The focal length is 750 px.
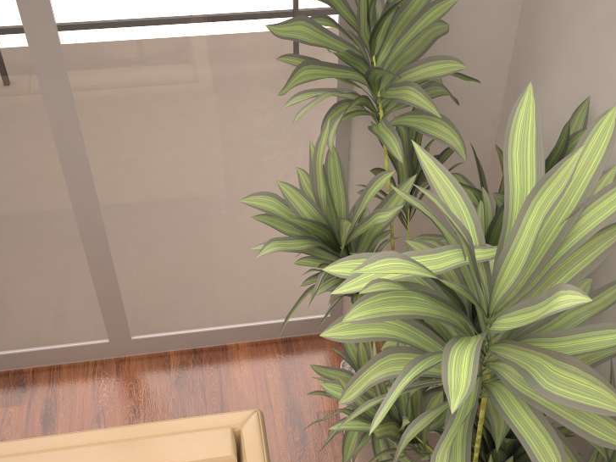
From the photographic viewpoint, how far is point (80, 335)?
334cm

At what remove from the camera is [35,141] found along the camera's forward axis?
2714 mm

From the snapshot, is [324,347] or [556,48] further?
[324,347]

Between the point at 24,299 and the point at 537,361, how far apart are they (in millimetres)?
2494

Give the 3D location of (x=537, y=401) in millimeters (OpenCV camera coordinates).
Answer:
(402, 297, 1280)

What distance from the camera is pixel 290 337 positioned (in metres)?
3.57

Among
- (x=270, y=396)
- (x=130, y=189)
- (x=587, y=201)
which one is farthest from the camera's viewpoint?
(x=270, y=396)

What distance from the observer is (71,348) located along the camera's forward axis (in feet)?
11.1

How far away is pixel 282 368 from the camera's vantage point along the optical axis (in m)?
3.42

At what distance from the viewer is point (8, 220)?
9.52 ft

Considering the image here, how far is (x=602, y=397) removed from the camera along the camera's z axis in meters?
1.10

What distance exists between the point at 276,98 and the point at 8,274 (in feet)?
4.33

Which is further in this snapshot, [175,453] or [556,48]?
[556,48]

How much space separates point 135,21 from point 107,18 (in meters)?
0.09

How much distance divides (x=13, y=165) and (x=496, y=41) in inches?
70.9

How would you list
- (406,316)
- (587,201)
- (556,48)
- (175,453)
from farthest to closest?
(556,48)
(175,453)
(406,316)
(587,201)

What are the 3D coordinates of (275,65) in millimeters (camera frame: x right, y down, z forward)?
(-111, -573, 2681)

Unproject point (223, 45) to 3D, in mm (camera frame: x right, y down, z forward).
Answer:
(-285, -623, 2604)

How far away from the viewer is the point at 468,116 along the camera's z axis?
295cm

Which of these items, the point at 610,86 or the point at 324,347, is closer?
the point at 610,86

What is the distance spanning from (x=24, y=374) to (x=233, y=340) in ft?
3.15

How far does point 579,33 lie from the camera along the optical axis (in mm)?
2308

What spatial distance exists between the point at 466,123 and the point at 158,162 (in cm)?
120
